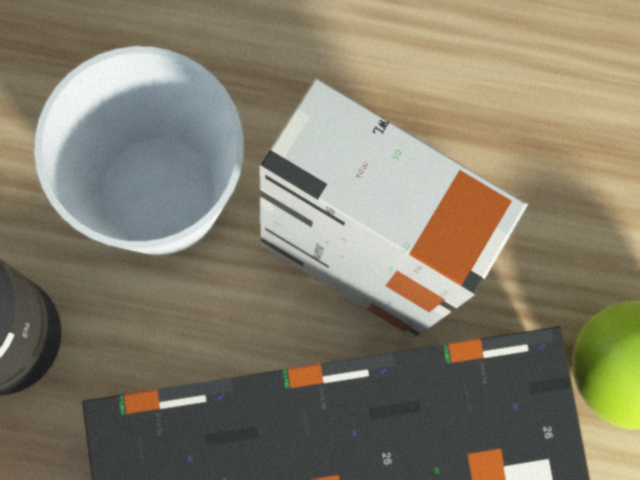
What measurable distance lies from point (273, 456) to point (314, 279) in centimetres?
11.0

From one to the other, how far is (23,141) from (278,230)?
15.7 cm

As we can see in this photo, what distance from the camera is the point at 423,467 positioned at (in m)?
0.530

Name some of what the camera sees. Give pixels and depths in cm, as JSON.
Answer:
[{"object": "box", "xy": [379, 212], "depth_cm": 43.3}]

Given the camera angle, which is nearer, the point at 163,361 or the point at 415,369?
the point at 415,369

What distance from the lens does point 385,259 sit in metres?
0.462

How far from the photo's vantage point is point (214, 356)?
59.7 cm

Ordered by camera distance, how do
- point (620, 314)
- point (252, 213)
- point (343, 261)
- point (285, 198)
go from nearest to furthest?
point (285, 198) → point (343, 261) → point (620, 314) → point (252, 213)

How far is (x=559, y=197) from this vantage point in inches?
24.37

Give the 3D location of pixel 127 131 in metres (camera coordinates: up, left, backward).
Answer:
(0.053, 0.094, -0.592)

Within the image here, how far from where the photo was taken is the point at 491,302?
60.8 centimetres

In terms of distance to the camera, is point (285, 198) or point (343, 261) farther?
point (343, 261)

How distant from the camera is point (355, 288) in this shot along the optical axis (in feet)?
1.851

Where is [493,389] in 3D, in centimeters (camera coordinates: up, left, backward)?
(-6.6, -7.7, -53.7)

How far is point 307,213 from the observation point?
466 millimetres

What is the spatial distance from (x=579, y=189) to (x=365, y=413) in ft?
0.578

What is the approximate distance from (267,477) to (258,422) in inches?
0.95

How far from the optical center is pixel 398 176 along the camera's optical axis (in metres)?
0.435
